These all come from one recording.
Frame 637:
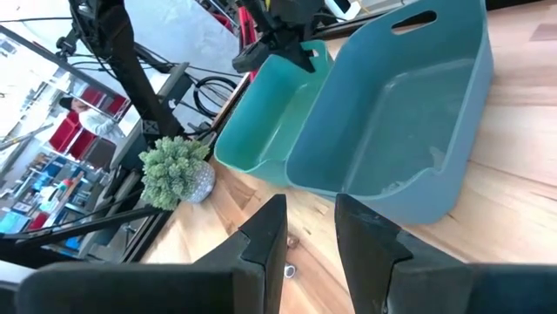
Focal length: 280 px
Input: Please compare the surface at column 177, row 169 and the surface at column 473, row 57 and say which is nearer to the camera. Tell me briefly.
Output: The surface at column 473, row 57, it seems.
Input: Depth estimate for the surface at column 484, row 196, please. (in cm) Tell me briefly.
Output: Somewhere near 21.4cm.
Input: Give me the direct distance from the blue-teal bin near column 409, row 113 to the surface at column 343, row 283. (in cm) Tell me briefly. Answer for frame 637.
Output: 19.1cm
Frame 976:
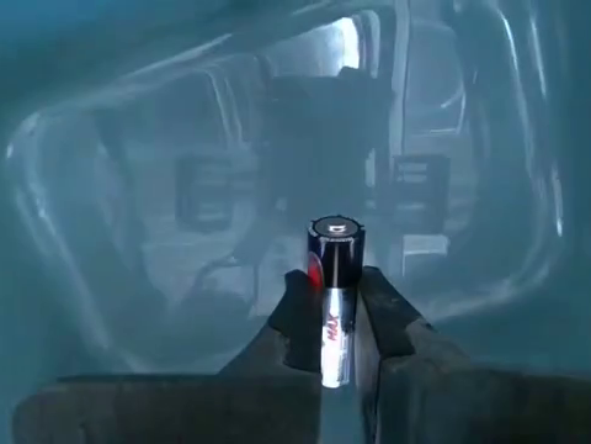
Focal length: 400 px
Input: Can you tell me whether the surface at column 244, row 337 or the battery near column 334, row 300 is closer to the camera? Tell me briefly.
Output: The nearer one is the battery near column 334, row 300.
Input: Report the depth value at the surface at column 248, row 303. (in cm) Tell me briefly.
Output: About 15.3cm from the camera.
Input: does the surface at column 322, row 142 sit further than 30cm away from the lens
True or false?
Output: false
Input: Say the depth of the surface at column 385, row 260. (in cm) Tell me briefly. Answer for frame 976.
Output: 15.0cm, roughly.
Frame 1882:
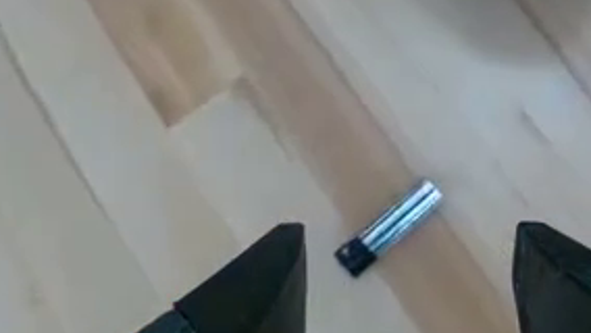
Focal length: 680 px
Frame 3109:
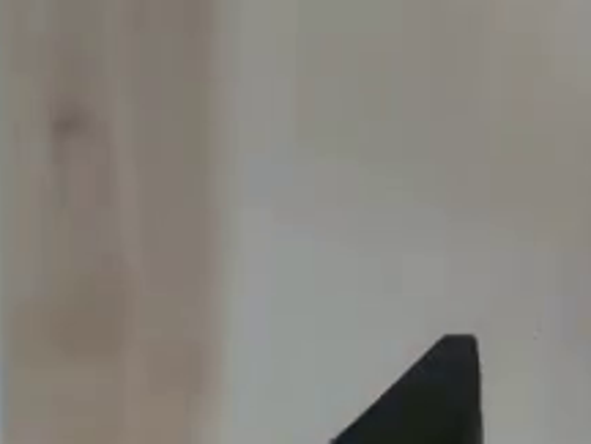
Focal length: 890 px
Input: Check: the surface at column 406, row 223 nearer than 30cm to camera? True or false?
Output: true
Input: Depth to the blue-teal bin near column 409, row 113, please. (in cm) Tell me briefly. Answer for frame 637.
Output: The depth is 30.8cm.
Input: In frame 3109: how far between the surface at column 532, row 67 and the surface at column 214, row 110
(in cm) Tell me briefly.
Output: Best guess: 5.1cm.
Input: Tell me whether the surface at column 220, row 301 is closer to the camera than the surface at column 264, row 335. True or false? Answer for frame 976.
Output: false
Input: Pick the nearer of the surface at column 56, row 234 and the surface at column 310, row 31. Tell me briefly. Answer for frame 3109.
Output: The surface at column 310, row 31, I think.
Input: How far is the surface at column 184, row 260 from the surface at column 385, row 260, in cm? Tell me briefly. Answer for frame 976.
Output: Roughly 7.5cm in a straight line.
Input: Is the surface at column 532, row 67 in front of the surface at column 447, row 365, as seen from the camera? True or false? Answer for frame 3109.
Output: false
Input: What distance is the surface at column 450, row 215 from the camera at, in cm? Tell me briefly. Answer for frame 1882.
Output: Roughly 27.6cm from the viewpoint.
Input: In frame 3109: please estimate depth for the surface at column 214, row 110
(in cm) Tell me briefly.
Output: I'd estimate 14.6cm.
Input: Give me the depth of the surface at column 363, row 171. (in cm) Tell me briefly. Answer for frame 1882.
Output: Approximately 28.6cm.
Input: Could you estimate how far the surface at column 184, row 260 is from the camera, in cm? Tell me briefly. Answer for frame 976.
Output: I'd estimate 14.7cm.
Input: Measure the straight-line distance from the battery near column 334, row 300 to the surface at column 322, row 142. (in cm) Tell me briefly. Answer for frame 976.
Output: The distance is about 6.7cm.
